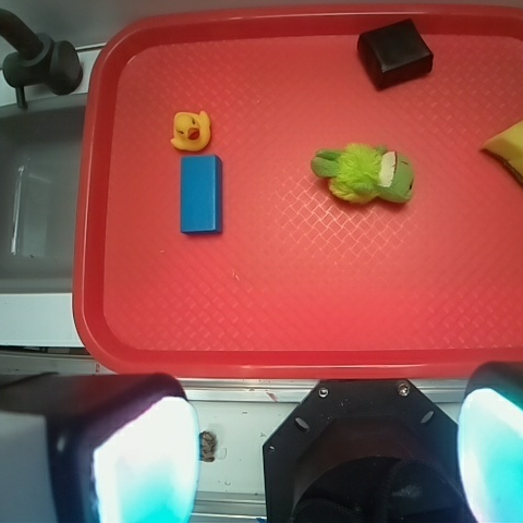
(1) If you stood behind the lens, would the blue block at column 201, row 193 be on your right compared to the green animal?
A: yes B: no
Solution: B: no
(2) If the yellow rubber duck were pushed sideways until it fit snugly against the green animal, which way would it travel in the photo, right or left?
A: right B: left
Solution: A: right
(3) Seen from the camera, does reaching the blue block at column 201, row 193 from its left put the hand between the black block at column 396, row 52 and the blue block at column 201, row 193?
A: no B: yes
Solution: A: no
